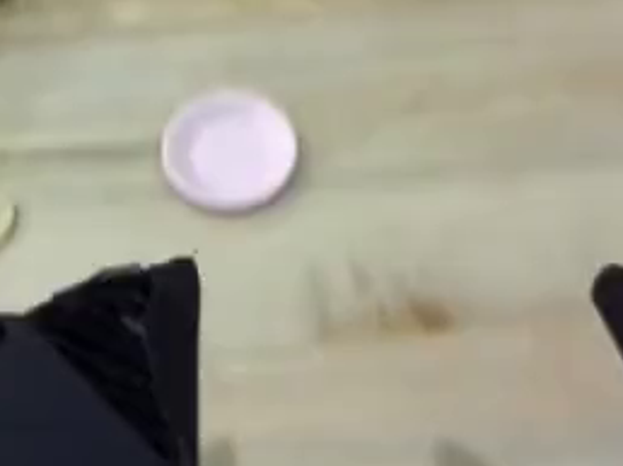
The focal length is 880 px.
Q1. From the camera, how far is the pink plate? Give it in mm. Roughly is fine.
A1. 523

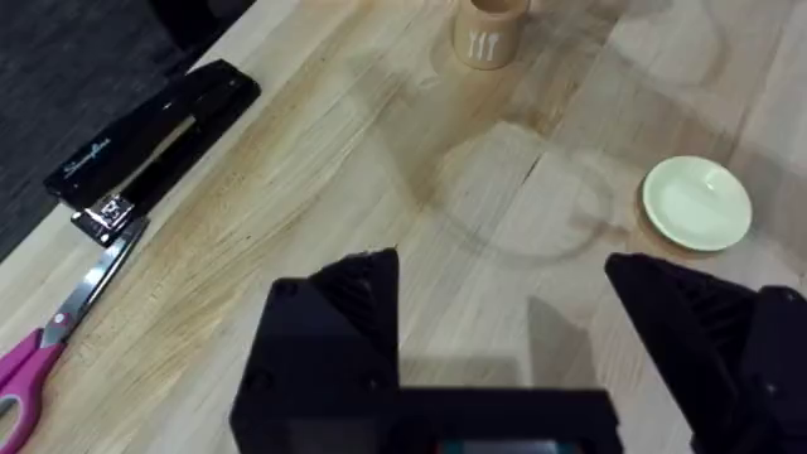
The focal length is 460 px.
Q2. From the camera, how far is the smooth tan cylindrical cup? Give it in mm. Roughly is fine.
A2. 371

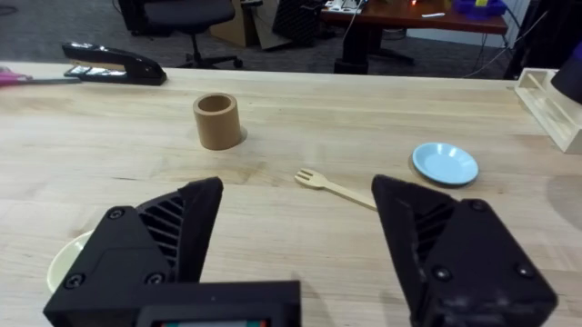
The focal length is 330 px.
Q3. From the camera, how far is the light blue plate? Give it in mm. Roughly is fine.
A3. 437

